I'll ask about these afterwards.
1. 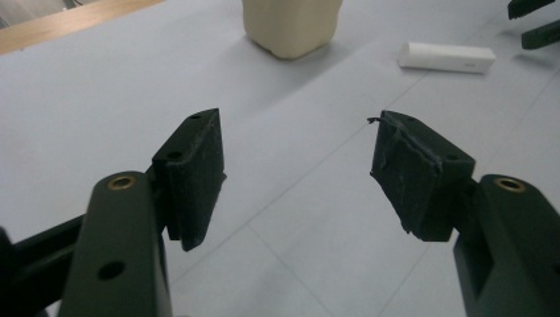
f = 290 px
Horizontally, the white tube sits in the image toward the right.
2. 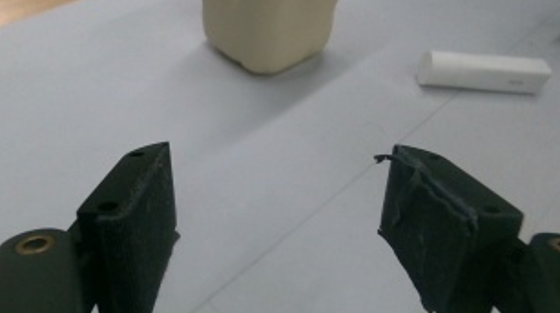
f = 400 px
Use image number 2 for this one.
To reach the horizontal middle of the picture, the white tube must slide left.
